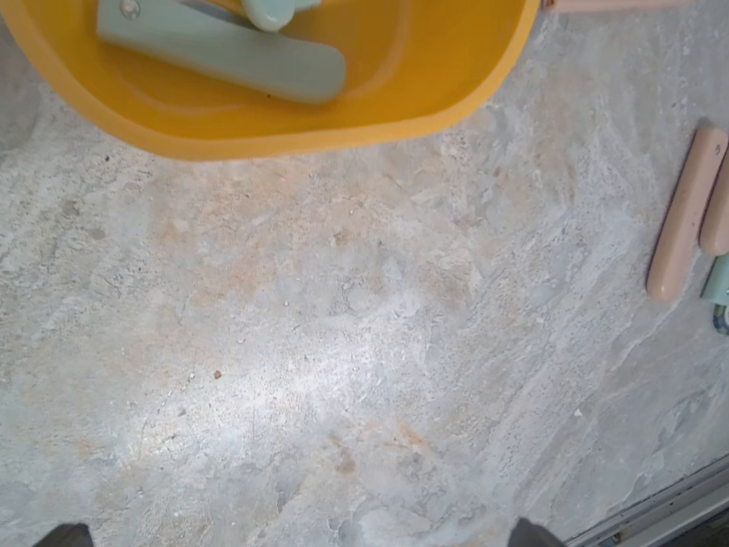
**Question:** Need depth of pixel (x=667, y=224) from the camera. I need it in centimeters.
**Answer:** ~31.0 centimeters

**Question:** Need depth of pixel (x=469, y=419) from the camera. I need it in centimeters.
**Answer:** ~28.4 centimeters

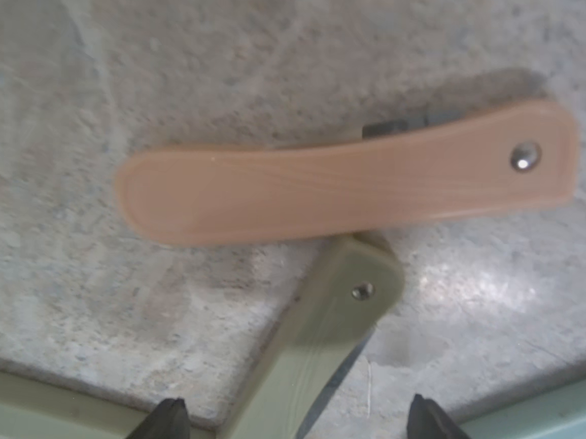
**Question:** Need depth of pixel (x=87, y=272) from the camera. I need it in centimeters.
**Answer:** ~9.9 centimeters

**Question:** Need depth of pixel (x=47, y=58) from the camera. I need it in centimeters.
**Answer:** ~7.5 centimeters

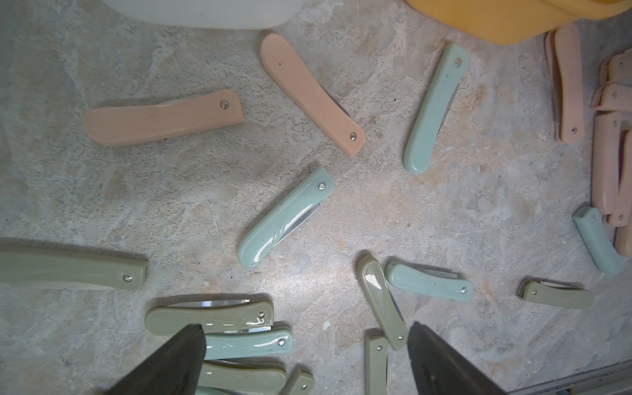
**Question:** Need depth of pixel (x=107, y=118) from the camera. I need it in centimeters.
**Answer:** ~14.0 centimeters

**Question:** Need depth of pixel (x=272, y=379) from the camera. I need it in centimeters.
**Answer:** ~19.5 centimeters

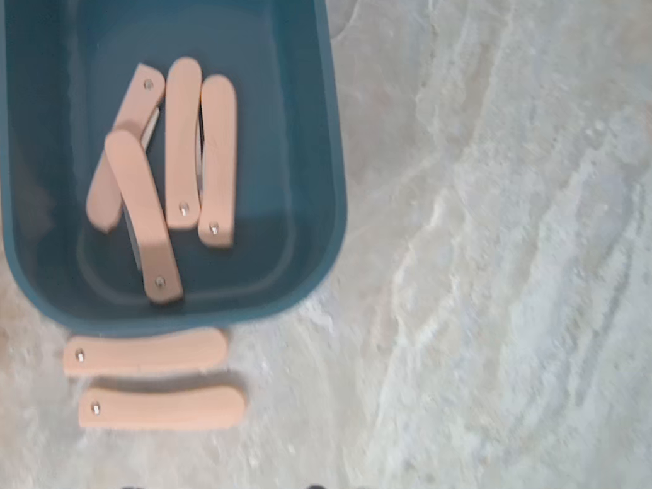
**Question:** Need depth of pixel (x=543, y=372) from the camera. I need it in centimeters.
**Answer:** ~29.0 centimeters

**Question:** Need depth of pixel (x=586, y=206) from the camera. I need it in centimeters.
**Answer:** ~31.0 centimeters

